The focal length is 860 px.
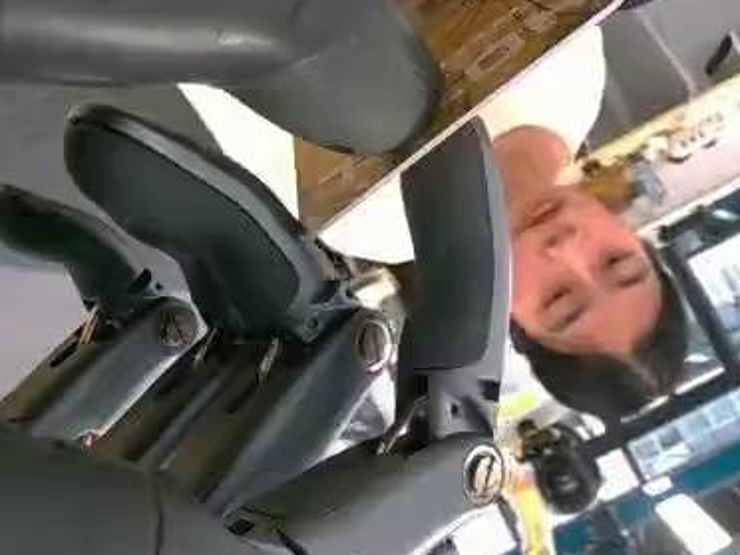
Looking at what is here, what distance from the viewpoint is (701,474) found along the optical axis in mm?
5640

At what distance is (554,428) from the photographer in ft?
7.011

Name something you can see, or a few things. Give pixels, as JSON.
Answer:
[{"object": "card", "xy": [464, 42]}]

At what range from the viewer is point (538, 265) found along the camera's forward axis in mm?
846

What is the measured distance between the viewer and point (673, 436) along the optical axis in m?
5.648

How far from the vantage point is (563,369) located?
86.6cm

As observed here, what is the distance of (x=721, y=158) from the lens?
3.013m

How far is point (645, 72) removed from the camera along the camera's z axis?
10.028 ft
